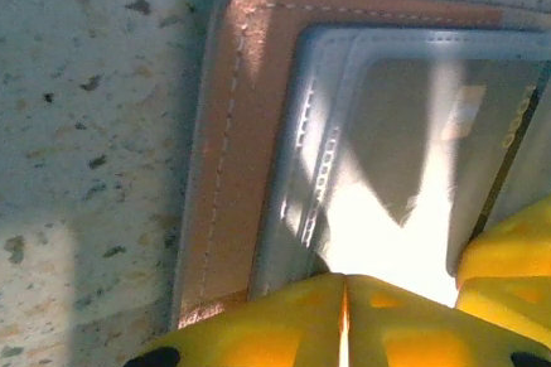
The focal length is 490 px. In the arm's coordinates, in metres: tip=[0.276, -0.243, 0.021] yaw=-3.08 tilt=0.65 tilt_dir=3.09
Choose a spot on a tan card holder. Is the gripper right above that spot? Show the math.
Tan card holder: pixel (230, 145)
Where the gripper would land: (310, 262)
Error right in the picture ≈ -0.017 m
Error up in the picture ≈ 0.039 m
Picture right, in the arm's axes = (cos(yaw), sin(yaw)) = (cos(-3.08), sin(-3.08)) = (-0.998, -0.062)
Picture up, in the arm's axes = (-sin(yaw), cos(yaw)) = (0.062, -0.998)
Move = error right × picture right + error up × picture up = -0.017 × (-0.998, -0.062) + 0.039 × (0.062, -0.998) = (0.019, -0.038) m
New position = tip + move = (0.276, -0.243) + (0.019, -0.038) = (0.295, -0.281) m
Distance to move = √(0.019² + (-0.038)²) = 0.042 m
Lined up (within 0.02 m)? 0.042 ≥ 0.02, so no
